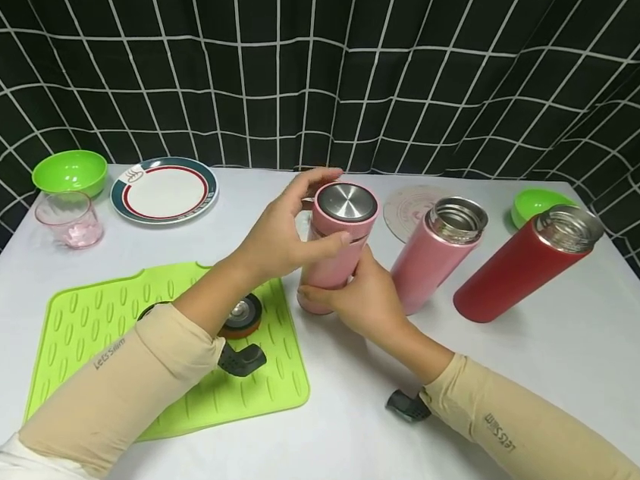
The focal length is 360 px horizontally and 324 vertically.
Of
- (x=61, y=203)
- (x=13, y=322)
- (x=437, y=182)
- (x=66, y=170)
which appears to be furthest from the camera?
(x=437, y=182)

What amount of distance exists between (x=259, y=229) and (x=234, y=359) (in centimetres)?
14.7

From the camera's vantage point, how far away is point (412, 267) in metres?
0.443

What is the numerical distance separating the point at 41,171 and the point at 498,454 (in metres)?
0.742

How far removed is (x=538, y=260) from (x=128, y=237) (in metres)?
0.563

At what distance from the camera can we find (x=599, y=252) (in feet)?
2.167

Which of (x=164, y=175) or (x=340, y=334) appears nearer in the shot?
(x=340, y=334)

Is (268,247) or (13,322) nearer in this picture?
(268,247)

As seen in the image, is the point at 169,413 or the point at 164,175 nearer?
the point at 169,413

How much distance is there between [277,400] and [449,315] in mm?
278

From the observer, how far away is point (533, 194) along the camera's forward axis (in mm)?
630

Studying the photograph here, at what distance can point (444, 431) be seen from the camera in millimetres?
433

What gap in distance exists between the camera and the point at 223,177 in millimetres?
655

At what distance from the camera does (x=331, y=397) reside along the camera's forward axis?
1.437 ft

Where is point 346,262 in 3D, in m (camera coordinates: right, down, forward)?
(0.030, 0.029, 0.415)

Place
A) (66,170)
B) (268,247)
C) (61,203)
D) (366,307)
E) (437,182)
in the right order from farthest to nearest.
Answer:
(437,182) → (66,170) → (61,203) → (366,307) → (268,247)

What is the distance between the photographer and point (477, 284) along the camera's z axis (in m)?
0.503

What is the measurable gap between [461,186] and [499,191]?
0.067m

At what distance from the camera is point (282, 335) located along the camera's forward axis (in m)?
0.478

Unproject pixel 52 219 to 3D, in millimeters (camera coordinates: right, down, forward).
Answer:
(-404, -34, 515)

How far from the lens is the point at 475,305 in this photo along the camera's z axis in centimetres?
50.9

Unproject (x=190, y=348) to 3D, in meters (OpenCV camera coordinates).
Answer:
(-0.118, 0.110, 0.320)

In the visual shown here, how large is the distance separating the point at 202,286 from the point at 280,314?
0.596ft
